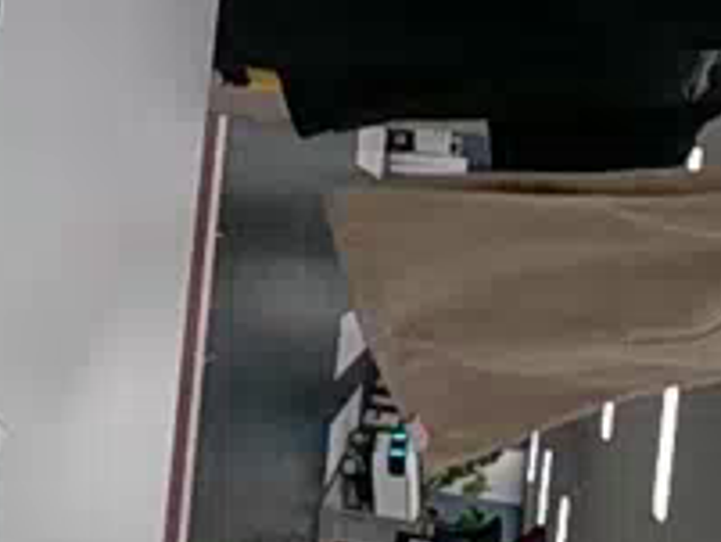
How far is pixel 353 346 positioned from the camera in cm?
773.3

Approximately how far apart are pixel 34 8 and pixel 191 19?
0.200m

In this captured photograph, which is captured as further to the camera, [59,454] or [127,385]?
[127,385]

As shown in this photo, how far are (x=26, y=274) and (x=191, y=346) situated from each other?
2.756 metres

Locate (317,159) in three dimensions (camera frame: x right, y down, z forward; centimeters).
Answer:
(-29.2, -74.2, 512.9)

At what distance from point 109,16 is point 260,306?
3.678 metres

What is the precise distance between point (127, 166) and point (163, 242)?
8.5 cm

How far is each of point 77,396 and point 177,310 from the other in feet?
0.491

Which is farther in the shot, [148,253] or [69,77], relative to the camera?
[148,253]

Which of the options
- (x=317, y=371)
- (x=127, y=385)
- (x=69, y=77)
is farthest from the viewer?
(x=317, y=371)

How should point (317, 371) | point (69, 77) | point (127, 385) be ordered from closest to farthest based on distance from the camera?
point (69, 77)
point (127, 385)
point (317, 371)

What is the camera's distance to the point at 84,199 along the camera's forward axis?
40.8 centimetres

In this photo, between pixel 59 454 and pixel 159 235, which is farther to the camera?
pixel 159 235

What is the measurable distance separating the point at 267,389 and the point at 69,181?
4121mm

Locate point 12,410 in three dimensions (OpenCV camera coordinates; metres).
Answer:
(-0.166, 0.067, 0.364)

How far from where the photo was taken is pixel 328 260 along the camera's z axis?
5922mm

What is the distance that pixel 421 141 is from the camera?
9362 mm

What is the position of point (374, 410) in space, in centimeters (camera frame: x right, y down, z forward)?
(14.4, 156.8, 893.7)

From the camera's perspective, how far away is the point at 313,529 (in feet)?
21.434

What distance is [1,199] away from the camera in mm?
333

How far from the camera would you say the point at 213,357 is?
3356 millimetres

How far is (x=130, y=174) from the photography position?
46.1cm

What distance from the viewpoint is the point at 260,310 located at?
406.3 centimetres
